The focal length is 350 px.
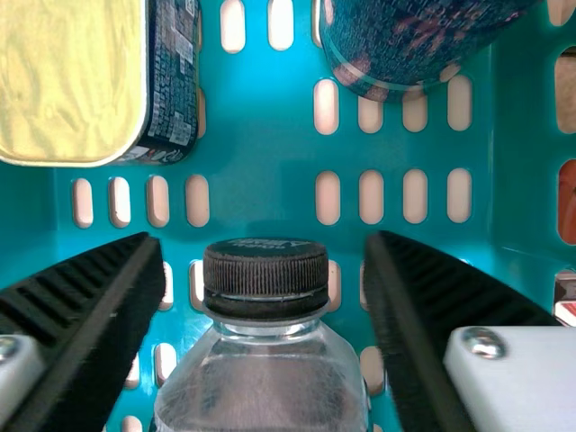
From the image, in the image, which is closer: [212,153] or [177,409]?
[177,409]

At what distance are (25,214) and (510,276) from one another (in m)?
0.196

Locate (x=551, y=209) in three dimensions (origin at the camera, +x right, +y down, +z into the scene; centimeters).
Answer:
(8.7, 0.0, 11.5)

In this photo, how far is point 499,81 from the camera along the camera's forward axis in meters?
0.135

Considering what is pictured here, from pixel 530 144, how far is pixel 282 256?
0.317ft

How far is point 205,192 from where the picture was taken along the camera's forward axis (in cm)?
15.1

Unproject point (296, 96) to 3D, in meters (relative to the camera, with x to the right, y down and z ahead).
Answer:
(0.004, -0.047, 0.145)

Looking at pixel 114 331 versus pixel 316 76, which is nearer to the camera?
pixel 114 331

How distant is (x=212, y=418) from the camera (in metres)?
0.091

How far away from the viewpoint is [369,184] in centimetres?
14.5

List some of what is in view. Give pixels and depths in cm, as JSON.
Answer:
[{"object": "gold-topped tin", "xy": [67, 80], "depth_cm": 10.1}, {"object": "speckled dark can", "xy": [405, 44], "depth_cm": 8.5}, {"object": "coffee bottle", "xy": [261, 387], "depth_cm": 9.5}]

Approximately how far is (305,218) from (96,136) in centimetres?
8.3

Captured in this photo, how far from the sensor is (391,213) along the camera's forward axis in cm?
14.6

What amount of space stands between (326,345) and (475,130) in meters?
0.103

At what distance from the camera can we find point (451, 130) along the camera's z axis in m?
0.141

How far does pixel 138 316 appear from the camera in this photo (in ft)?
0.320

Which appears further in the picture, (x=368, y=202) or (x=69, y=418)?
(x=368, y=202)

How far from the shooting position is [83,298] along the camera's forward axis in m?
0.085
